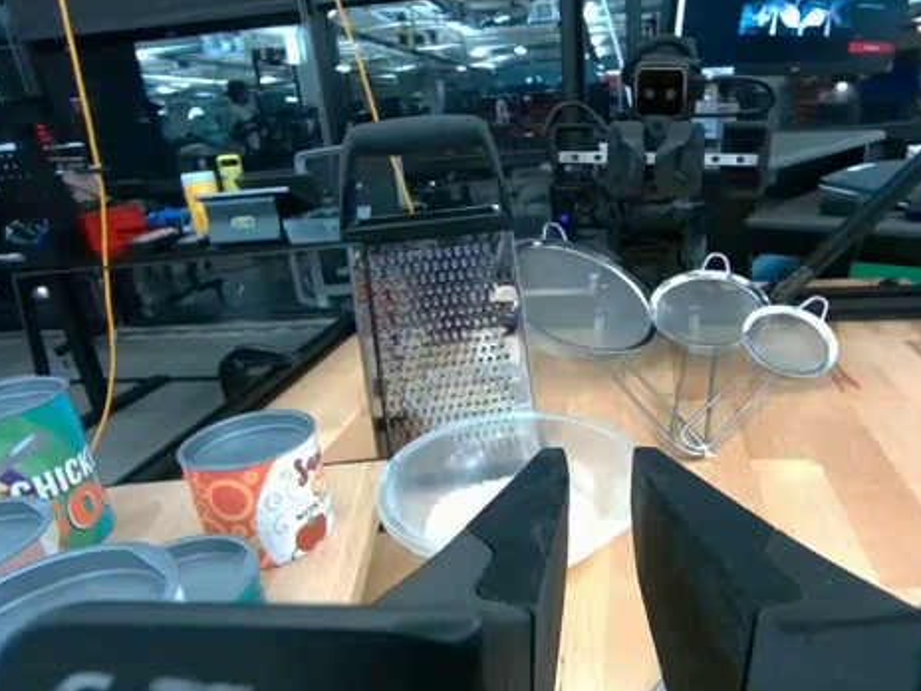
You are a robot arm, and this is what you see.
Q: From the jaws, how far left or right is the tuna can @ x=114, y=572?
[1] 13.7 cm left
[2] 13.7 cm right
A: [1]
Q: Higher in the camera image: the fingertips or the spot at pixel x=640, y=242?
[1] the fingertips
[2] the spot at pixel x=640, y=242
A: [2]
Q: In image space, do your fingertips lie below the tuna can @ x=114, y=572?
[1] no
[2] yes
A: [1]
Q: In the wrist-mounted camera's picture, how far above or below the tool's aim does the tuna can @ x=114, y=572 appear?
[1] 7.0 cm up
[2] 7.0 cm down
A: [2]
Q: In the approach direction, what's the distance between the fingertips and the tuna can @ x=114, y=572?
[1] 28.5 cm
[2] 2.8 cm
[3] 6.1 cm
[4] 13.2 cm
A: [3]
